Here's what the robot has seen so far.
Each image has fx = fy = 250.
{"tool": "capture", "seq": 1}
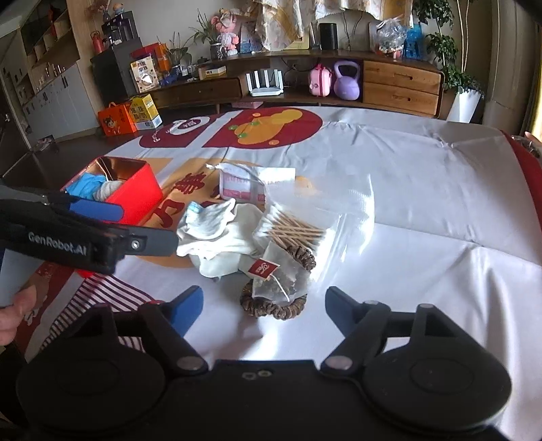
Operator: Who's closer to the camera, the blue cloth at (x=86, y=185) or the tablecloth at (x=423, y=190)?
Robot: the tablecloth
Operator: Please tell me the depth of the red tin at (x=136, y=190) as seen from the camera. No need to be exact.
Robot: approximately 0.32 metres
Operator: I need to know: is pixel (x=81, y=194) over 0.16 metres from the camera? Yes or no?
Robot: yes
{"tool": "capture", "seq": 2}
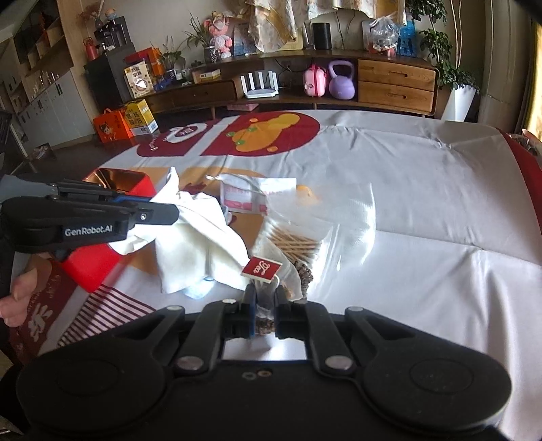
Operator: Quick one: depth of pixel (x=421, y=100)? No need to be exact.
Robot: approximately 1.20 metres
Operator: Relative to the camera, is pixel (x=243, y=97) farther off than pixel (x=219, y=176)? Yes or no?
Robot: yes
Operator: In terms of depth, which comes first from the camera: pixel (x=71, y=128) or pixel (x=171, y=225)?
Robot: pixel (x=171, y=225)
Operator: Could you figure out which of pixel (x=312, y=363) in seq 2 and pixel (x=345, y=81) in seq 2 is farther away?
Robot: pixel (x=345, y=81) in seq 2
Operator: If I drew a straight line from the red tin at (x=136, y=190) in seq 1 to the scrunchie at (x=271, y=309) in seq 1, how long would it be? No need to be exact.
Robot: approximately 0.25 metres
